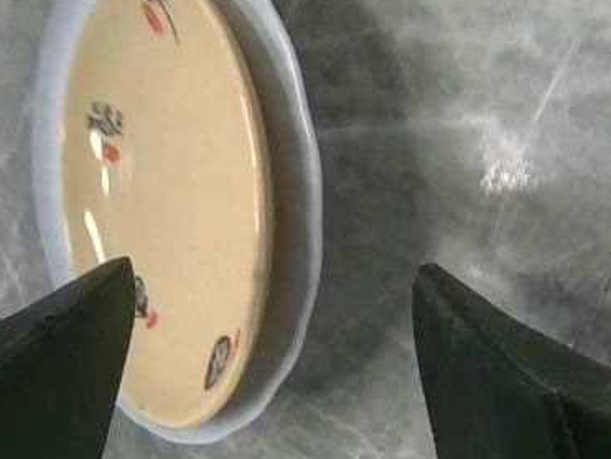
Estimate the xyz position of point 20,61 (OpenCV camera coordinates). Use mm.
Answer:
(-172, -101, 381)

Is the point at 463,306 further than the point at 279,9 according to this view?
No

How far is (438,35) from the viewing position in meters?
0.17

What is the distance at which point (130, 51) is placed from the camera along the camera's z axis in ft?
0.77

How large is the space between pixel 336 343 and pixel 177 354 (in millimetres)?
56

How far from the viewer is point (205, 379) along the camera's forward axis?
0.675ft

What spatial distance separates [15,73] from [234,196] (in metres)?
0.26

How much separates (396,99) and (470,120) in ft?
0.08

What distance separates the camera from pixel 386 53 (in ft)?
0.61

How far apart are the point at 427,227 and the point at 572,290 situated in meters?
0.04

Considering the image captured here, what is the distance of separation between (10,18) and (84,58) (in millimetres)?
176

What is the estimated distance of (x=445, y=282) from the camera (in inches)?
4.99

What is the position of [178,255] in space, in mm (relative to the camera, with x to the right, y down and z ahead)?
(-46, 9, 233)

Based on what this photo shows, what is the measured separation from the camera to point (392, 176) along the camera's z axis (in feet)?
0.63

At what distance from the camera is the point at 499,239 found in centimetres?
17.0

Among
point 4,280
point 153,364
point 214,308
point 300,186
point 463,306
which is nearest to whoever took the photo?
point 463,306

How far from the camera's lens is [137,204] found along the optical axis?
9.98 inches

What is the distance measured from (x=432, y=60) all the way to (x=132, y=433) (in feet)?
0.83

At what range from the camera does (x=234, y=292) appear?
7.72 inches

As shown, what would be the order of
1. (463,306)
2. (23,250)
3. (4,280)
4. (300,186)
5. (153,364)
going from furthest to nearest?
(4,280) → (23,250) → (153,364) → (300,186) → (463,306)

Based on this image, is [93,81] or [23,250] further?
[23,250]

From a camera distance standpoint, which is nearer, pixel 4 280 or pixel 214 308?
pixel 214 308

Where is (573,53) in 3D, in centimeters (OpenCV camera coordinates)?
(6.2, -4.1, 14.9)
